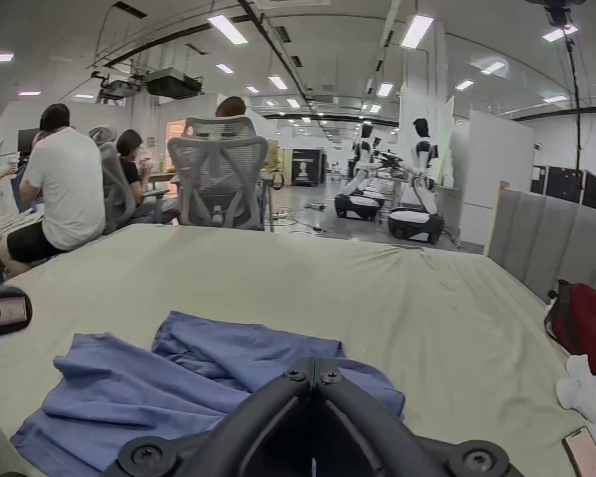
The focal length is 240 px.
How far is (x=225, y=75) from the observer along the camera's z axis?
22.287 ft

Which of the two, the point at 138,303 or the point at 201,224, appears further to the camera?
the point at 201,224

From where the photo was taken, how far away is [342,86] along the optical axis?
7.038 metres

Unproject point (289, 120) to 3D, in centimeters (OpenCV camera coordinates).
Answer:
(-35.0, -396.4, 743.6)

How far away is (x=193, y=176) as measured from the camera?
1.115 meters

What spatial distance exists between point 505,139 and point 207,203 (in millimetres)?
3293

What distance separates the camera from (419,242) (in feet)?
8.651

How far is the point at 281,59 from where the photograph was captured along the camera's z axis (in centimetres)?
505.1

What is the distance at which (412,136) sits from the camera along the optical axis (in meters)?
4.950

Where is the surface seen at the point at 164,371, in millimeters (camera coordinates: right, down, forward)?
(-225, 212, 315)

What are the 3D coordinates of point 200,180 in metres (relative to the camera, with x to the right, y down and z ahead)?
(-0.495, -0.295, 1.136)

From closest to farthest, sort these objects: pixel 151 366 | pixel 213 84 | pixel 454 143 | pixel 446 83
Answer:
pixel 151 366, pixel 454 143, pixel 446 83, pixel 213 84

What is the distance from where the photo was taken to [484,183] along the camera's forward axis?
7.541 ft

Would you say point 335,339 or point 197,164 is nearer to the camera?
point 335,339

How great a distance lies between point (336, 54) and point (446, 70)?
3536 millimetres

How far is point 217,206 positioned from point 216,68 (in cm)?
829.3

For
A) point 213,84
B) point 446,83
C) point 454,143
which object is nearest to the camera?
point 454,143

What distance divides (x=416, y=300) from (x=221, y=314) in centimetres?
49.3

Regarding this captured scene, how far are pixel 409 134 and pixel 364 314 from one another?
5759 mm

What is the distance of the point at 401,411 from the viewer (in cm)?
25.3

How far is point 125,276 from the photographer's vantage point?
637mm

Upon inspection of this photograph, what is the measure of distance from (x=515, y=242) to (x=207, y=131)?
55.66 inches
